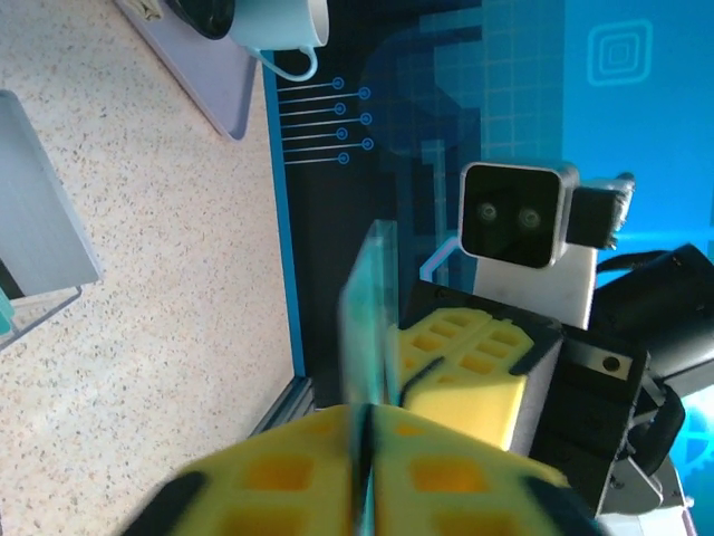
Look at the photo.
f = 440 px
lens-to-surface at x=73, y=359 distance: 286 millimeters
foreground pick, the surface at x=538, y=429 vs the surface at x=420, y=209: the surface at x=538, y=429
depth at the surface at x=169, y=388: 383 millimeters
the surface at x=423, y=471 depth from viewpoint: 66 millimeters
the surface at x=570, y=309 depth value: 180 millimeters
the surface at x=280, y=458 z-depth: 69 millimeters
